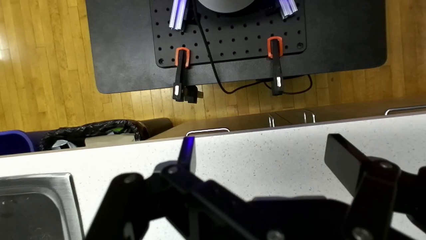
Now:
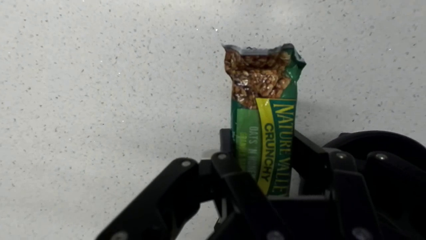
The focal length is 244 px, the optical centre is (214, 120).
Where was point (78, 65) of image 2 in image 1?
hidden
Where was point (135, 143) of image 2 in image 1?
out of view
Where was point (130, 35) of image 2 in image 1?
hidden
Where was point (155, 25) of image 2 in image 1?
hidden
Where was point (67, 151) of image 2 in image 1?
out of view
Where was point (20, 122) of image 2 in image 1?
out of view
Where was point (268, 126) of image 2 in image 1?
out of view
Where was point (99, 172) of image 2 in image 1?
out of view
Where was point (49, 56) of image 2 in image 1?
hidden
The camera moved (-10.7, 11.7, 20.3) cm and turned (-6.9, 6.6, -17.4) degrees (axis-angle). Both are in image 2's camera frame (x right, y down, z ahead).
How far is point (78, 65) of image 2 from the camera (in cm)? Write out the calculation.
Same point in image 1: hidden, so can't triangulate
Estimated depth ≈ 26.2 cm
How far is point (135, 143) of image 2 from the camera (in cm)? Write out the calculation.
Same point in image 1: out of view, so can't triangulate
Estimated depth ≈ 27.6 cm
